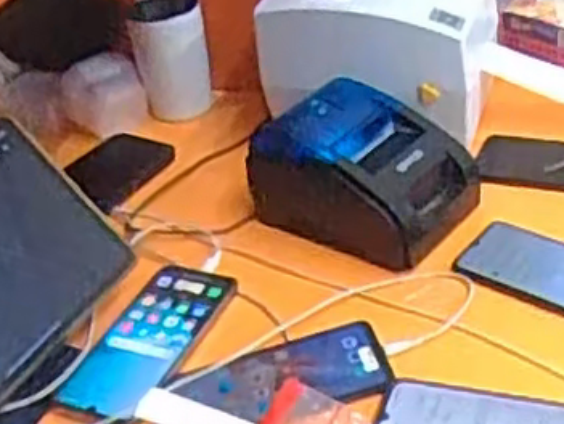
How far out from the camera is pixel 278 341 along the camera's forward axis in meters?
0.83

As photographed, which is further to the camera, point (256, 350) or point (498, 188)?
point (498, 188)

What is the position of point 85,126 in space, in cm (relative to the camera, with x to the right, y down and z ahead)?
(-21.5, -9.6, 115.5)

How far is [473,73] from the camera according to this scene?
0.99m

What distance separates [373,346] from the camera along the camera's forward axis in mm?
800

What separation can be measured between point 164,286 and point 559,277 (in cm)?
33.9

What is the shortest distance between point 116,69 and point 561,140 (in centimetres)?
47.6

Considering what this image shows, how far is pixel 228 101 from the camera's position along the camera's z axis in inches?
45.12

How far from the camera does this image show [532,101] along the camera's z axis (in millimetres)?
999

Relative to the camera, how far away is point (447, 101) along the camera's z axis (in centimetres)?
100.1

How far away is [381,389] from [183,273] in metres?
0.22

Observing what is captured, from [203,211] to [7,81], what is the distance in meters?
0.31

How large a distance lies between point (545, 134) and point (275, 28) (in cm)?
29.2

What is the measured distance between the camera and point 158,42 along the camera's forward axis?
1.11 m

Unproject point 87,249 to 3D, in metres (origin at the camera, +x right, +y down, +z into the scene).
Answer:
(-0.155, 0.030, 0.844)

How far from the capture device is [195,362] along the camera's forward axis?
832mm

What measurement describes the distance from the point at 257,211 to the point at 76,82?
12.14 inches

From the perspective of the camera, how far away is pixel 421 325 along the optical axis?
0.84 m

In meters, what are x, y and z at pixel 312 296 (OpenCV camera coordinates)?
(0.027, 0.073, 0.890)
